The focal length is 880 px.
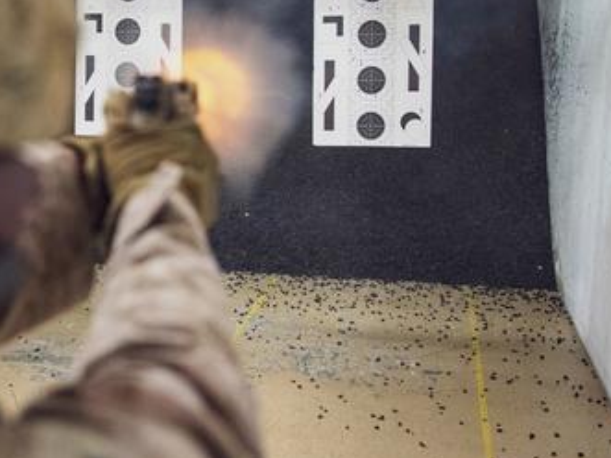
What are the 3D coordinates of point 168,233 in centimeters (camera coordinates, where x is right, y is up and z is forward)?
(-11, 0, 73)

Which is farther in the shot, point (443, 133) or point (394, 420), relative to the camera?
point (443, 133)

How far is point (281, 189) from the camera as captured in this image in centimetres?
538

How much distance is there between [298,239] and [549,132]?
1.54 m

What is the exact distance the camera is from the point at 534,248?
202 inches

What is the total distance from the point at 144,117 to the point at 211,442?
470mm

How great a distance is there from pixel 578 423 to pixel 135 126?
2.38 m

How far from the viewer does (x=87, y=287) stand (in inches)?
33.2

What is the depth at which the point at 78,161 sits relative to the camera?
0.88 m

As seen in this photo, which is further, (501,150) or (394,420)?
(501,150)

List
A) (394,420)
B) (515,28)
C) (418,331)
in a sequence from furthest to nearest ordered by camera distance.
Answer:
1. (515,28)
2. (418,331)
3. (394,420)

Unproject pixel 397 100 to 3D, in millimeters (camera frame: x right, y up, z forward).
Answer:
(547, 771, 5318)

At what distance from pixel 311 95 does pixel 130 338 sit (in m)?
4.87

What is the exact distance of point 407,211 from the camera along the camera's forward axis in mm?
5277

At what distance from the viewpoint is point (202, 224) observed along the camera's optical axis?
797 mm

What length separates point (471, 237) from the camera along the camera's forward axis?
5199 mm

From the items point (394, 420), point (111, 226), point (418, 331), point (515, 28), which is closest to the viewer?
point (111, 226)

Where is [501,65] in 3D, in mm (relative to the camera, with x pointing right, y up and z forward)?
(1118, 944, 5171)

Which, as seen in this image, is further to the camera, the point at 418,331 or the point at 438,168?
the point at 438,168

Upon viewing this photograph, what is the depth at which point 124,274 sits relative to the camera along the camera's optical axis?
677 mm

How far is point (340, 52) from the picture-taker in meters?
5.30

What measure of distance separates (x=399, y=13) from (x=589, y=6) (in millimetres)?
1738

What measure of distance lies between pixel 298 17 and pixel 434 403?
2978mm
